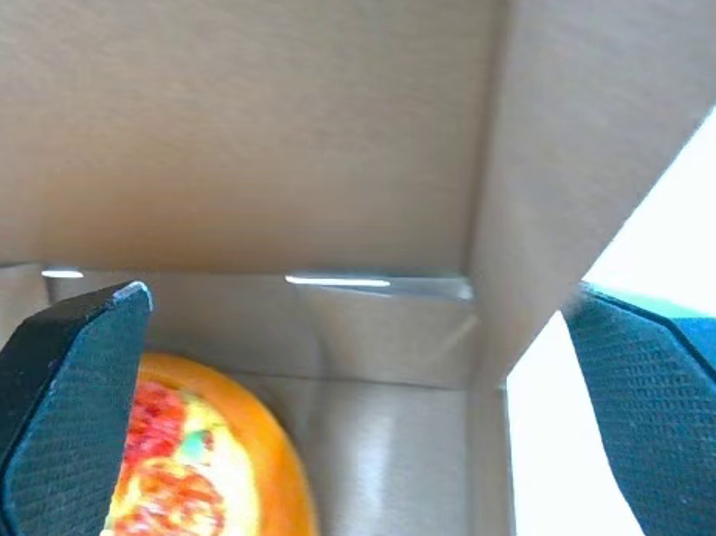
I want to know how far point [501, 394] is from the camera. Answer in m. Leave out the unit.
0.164
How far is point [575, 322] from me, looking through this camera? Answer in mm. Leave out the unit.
97
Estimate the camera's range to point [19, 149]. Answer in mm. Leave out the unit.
113
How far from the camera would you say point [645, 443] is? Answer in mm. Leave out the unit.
83
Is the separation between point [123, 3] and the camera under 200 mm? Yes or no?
Yes
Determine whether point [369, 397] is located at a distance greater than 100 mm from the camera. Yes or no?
Yes
